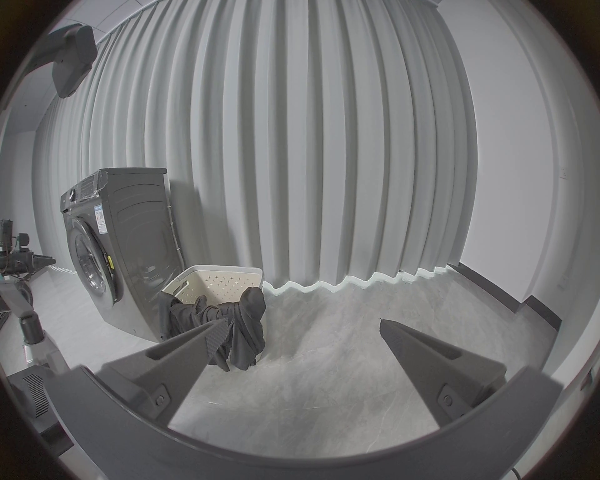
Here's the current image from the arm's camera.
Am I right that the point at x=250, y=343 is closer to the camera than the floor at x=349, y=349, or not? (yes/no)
Yes.
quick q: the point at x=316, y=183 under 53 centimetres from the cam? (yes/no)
No.
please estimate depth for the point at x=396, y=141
85.5 centimetres.
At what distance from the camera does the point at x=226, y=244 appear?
103.5 centimetres.
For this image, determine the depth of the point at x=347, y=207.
95.1 centimetres.
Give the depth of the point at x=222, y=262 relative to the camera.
103.4 centimetres.
